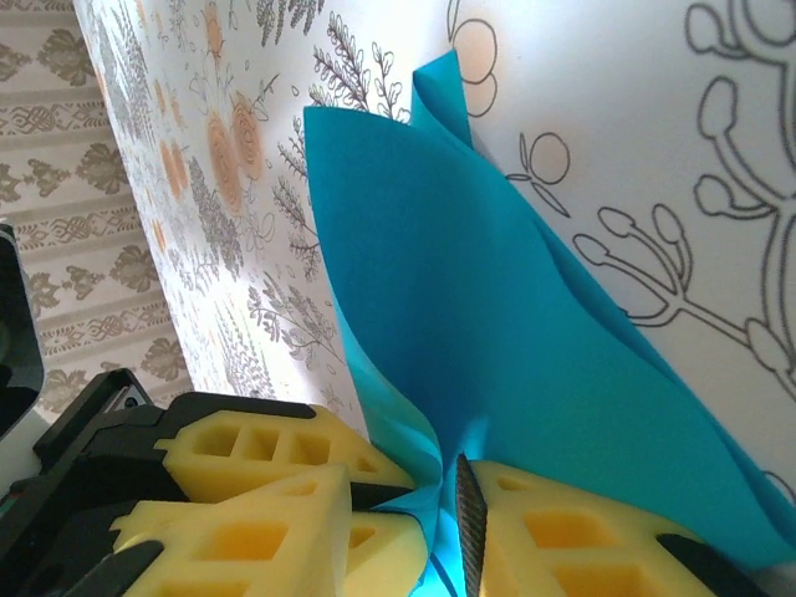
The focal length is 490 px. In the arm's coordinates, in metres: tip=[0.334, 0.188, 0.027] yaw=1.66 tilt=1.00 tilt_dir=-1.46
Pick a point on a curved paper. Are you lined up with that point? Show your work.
Curved paper: pixel (498, 323)
Where the gripper would land if lowered vertically: (454, 459)
Error right in the image ≈ 0.007 m
Error up in the image ≈ 0.035 m
Image right, in the arm's axes = (cos(yaw), sin(yaw)) = (cos(1.66), sin(1.66)) = (-0.089, 0.996)
Image up, in the arm's axes = (-sin(yaw), cos(yaw)) = (-0.996, -0.089)
Move = error right * image right + error up * image up = 0.007 * (-0.089, 0.996) + 0.035 * (-0.996, -0.089) = (-0.035, 0.004) m
New position = tip + move = (0.334, 0.188) + (-0.035, 0.004) = (0.299, 0.192) m
Distance to move = sqrt((-0.035)^2 + 0.004^2) = 0.035 m
Lined up (within 0.02 m)? 0.035 >= 0.02, so no
